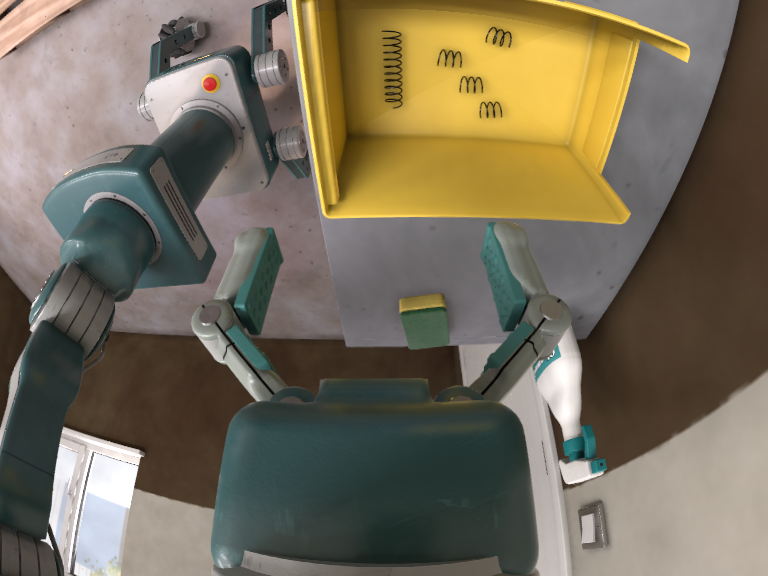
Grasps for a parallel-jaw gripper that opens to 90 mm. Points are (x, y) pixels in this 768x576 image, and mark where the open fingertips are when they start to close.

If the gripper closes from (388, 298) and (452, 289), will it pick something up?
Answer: No

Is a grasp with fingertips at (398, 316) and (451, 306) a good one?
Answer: Yes

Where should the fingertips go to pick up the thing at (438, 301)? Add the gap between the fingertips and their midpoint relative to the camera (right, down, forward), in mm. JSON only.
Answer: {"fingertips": [[397, 320], [453, 313]], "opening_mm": 86, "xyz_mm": [62, 43, 526]}

